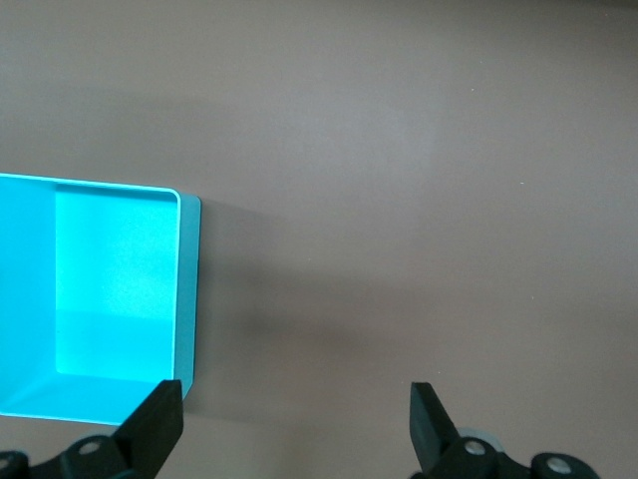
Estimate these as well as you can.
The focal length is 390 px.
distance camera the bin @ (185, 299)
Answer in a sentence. The bin @ (185, 299) appears at a camera distance of 21.2 in.
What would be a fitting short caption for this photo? Blue bin beside a black gripper
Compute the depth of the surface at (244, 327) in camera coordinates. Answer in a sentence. The distance from the camera to the surface at (244, 327) is 23.6 in.
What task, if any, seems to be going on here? Unclear; perhaps reaching toward a bin
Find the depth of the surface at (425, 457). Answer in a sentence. From the viewpoint of this photo, the surface at (425, 457) is 5.0 in away.
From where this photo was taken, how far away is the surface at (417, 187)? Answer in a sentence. The depth of the surface at (417, 187) is 22.3 in.
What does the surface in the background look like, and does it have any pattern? It is a plain, smooth grey-brown surface with soft shadows and a few tiny pale specks.
